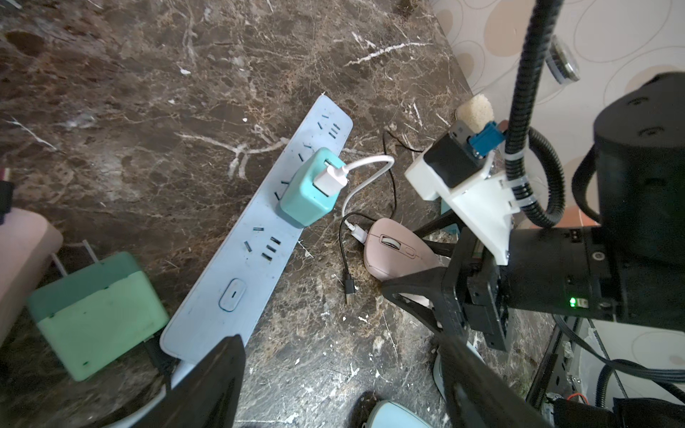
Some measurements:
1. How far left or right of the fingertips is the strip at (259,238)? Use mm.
left: 56 mm
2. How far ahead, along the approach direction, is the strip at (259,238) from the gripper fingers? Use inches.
approx. 3.2 in
